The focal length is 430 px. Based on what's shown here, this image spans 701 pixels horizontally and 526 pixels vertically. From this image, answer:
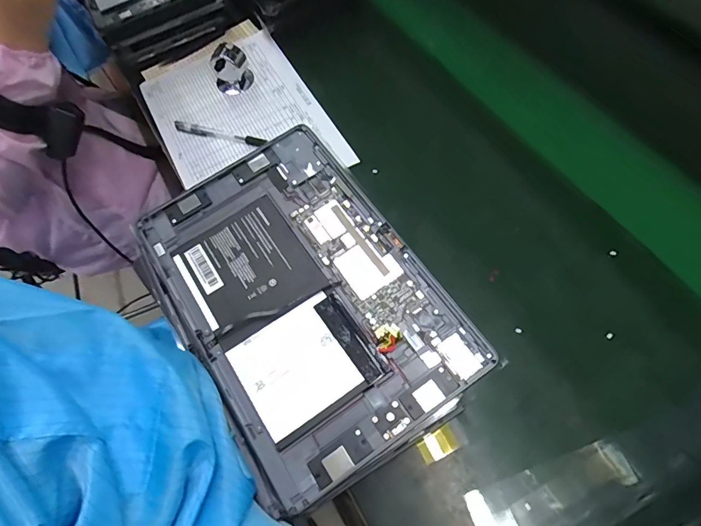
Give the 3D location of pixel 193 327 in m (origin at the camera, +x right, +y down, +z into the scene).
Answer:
(-0.116, 0.048, 0.317)

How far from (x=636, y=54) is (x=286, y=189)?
600 millimetres

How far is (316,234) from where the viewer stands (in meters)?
0.341

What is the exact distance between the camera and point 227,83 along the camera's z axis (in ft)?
2.040

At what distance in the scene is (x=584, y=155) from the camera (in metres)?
0.681

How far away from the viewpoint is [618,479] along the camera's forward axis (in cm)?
37.1

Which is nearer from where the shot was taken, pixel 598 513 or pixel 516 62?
pixel 598 513

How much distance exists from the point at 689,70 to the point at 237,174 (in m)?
0.679

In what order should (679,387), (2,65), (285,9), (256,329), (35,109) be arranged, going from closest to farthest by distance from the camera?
(256,329) → (679,387) → (2,65) → (35,109) → (285,9)

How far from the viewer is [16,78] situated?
0.498 meters

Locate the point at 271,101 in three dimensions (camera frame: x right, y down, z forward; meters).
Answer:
(-0.110, -0.226, 0.602)

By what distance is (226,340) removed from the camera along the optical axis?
314mm

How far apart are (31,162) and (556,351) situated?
661 millimetres

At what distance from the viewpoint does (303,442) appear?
11.14 inches

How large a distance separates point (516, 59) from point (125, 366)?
67.1 cm

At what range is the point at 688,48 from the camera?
62.4 cm

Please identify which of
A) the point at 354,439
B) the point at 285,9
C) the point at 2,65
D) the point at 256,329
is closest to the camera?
the point at 354,439

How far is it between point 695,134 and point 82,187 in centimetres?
94.3

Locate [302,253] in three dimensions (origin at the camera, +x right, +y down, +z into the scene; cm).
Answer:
(-3.8, -0.7, 33.5)

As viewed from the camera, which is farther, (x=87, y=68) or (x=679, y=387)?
(x=87, y=68)

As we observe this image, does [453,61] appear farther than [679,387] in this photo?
Yes

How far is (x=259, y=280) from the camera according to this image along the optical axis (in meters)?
0.330

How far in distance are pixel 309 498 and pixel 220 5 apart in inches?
25.86
